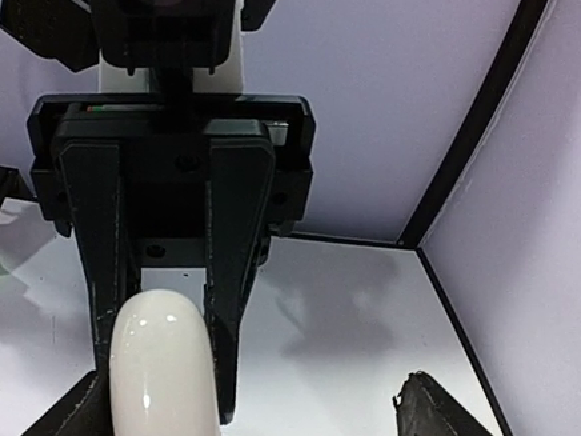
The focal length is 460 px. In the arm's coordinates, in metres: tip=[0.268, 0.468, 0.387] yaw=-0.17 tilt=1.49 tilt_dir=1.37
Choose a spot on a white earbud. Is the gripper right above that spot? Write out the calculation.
White earbud: at (160, 356)
Going straight down, the gripper lands: below the picture
Error right in the picture ~ -0.024 m
Error up in the picture ~ 0.001 m
Picture right, in the arm's axes = (cos(yaw), sin(yaw)) = (cos(-0.17), sin(-0.17)) = (0.986, -0.169)
Picture up, in the arm's axes = (-sin(yaw), cos(yaw)) = (0.169, 0.986)
Move = error right * picture right + error up * picture up = -0.024 * (0.986, -0.169) + 0.001 * (0.169, 0.986) = (-0.023, 0.005) m
Target = tip + move = (0.268, 0.468) + (-0.023, 0.005) = (0.245, 0.473) m
Distance to move = sqrt((-0.023)**2 + 0.005**2) = 0.024 m
Lined up (within 0.02 m)? 0.024 >= 0.02, so no
